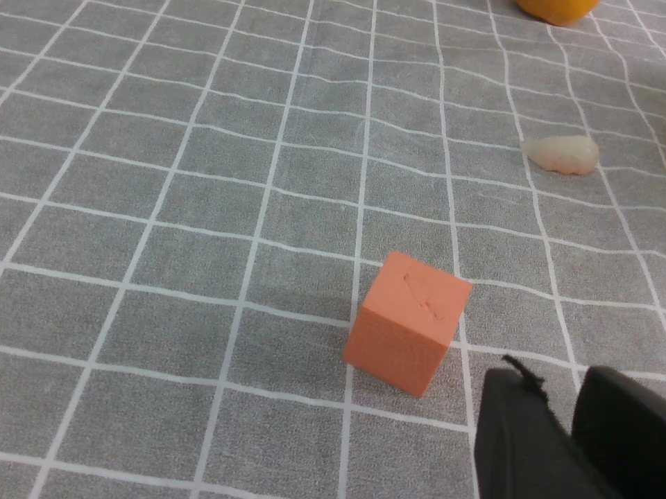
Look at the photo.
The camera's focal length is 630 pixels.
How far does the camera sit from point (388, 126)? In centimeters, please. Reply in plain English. Point (388, 126) is at a depth of 37.6 centimeters.
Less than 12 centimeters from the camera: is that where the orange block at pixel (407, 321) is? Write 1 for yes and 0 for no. 0
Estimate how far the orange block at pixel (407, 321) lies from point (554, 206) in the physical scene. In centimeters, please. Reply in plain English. The estimated distance from the orange block at pixel (407, 321) to point (554, 206) is 16.9 centimeters.
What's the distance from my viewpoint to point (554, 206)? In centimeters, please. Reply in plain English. Point (554, 206) lies at roughly 35.4 centimeters from the camera.
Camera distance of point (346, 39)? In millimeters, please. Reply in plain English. The depth of point (346, 39) is 444 millimeters.
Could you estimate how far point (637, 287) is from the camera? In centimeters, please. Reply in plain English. The estimated depth of point (637, 287) from the camera is 31.9 centimeters.
